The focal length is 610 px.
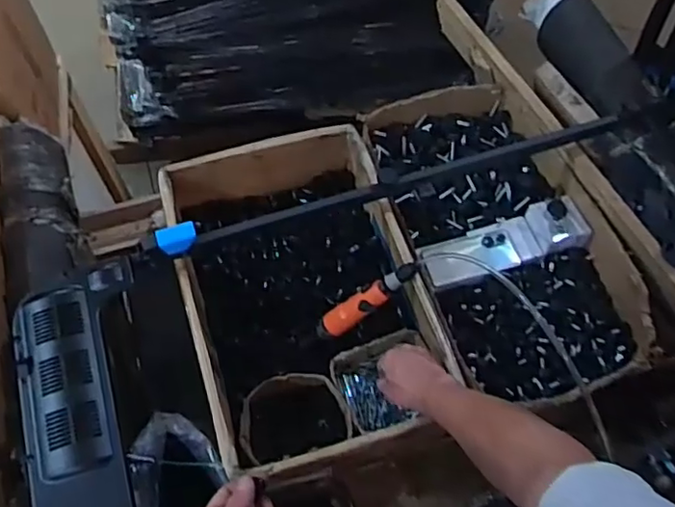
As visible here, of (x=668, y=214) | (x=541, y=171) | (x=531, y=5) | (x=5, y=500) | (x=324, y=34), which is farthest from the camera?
(x=324, y=34)

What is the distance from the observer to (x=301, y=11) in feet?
5.309

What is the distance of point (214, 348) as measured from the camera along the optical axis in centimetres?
102.1

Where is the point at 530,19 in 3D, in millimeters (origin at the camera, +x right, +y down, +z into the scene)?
(408, -495, 1292)

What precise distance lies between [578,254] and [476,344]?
244mm

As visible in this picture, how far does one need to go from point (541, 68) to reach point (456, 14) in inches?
8.36

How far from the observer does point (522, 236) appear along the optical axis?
1068 mm

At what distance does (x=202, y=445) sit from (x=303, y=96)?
143.1 cm

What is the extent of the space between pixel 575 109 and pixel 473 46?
9.07 inches

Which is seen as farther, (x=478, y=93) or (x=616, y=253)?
(x=478, y=93)

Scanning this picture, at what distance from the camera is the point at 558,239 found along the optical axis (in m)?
1.049

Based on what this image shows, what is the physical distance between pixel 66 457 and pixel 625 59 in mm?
1095

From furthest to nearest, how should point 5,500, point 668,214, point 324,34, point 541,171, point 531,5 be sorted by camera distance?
1. point 324,34
2. point 531,5
3. point 541,171
4. point 668,214
5. point 5,500

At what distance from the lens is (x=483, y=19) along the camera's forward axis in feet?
5.660

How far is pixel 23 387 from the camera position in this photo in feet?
2.557

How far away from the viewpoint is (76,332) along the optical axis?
0.866m

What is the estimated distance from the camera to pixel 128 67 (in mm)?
1921

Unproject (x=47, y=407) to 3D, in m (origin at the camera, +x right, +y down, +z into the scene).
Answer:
(-0.369, 0.195, 0.775)

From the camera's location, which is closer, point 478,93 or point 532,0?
point 478,93

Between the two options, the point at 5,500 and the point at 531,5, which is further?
the point at 531,5

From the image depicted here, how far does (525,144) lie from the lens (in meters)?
1.115

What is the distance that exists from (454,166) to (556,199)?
0.188m

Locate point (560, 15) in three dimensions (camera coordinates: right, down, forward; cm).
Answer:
(45.1, -47.9, 123.0)
